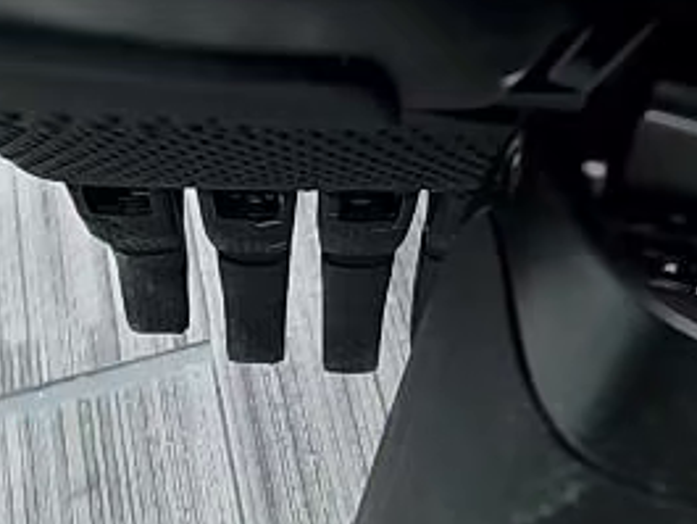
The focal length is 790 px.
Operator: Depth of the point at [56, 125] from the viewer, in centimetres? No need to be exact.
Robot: 7
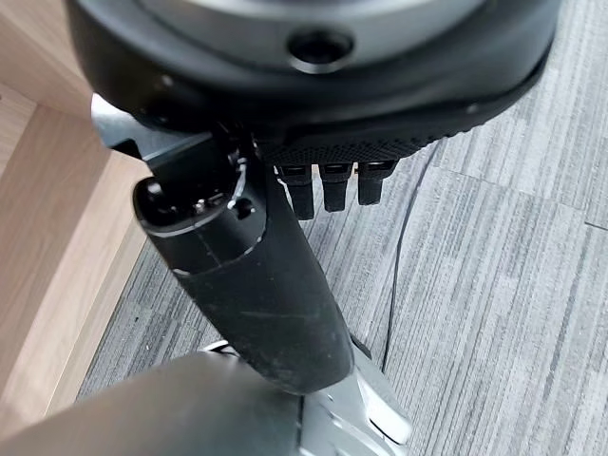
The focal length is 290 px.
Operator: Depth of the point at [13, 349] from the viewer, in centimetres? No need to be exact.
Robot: 49
